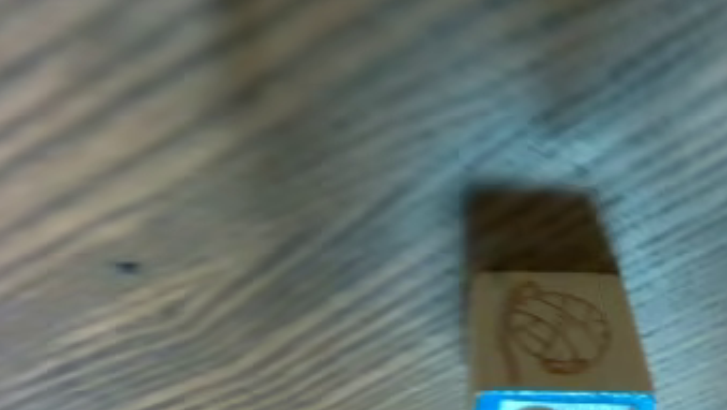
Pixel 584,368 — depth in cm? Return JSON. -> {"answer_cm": 11.3}
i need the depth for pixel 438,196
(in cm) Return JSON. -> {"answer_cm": 12.6}
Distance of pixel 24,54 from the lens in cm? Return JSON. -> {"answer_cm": 12.0}
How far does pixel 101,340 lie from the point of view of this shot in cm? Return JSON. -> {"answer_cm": 15.6}
